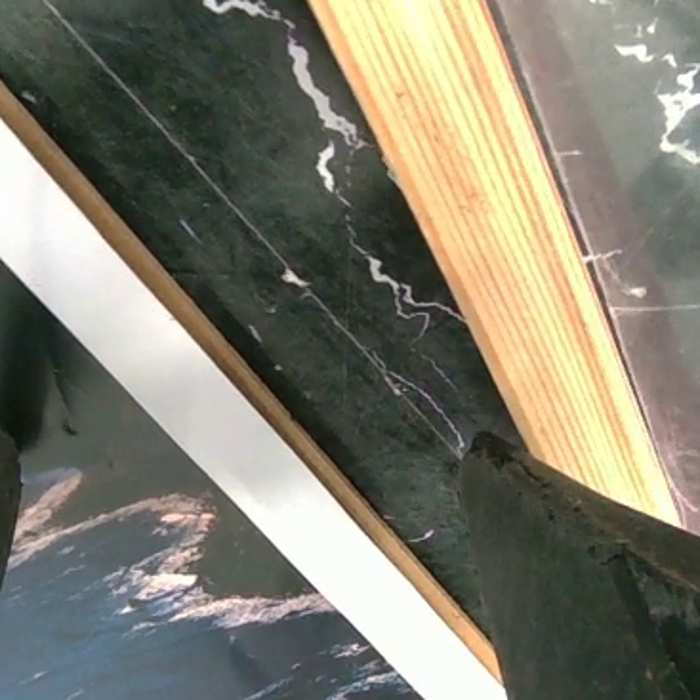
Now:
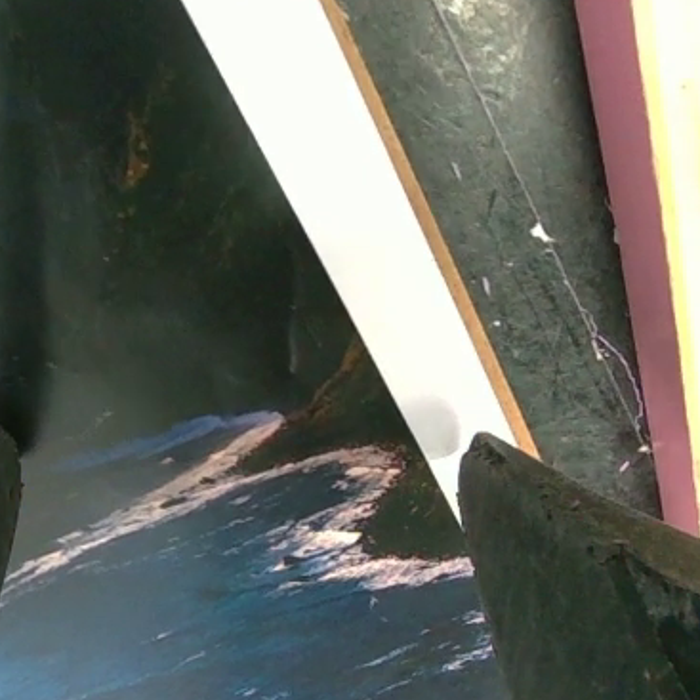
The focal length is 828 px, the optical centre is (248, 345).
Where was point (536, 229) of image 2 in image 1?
[288, 275]
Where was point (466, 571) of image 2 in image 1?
[317, 604]
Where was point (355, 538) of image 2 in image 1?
[193, 580]
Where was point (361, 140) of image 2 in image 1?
[70, 212]
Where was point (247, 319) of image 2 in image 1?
[17, 384]
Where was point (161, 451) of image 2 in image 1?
out of view
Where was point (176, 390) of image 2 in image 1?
out of view
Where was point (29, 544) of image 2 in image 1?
out of view
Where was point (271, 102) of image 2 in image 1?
out of view
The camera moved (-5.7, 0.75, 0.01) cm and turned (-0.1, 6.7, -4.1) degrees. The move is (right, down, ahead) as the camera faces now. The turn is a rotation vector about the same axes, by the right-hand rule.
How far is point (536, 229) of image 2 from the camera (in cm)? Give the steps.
Same point in image 1: (288, 275)
Lens distortion: small
Corrected for the turn = (288, 275) rotated by (0.1, -6.7, 4.1) degrees = (196, 273)
Disparity in x = 196 - 536 = -340 px
Pixels from centre = 196 - 248 = -52 px
Depth = (focal length × move right - pixels from centre × move ahead) / disparity = (828 × (-5.7) - (-52) × 0.01) / (-340) = (-4719.6 - (-0.52)) / (-340) = -4719.08 / (-340) = 13.9 cm
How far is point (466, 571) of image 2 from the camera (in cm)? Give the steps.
Same point in image 1: (317, 604)
Lens distortion: small
Corrected for the turn = (317, 604) rotated by (0.1, -6.7, 4.1) degrees = (201, 603)
Disparity in x = 201 - 466 = -265 px
Pixels from centre = 201 - 248 = -47 px
Depth = (focal length × move right - pixels from centre × move ahead) / disparity = (828 × (-5.7) - (-47) × 0.01) / (-265) = (-4719.6 - (-0.47)) / (-265) = -4719.13 / (-265) = 17.8 cm
